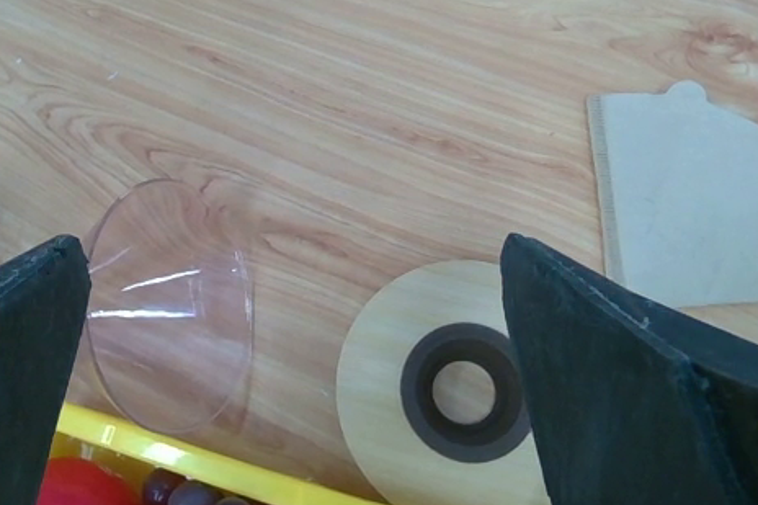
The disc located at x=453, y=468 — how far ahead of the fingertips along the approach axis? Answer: 14 mm
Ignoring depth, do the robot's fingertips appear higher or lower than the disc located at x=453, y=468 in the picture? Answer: Higher
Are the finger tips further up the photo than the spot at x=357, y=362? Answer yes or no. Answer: Yes
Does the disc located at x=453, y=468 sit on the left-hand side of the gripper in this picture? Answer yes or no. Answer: No
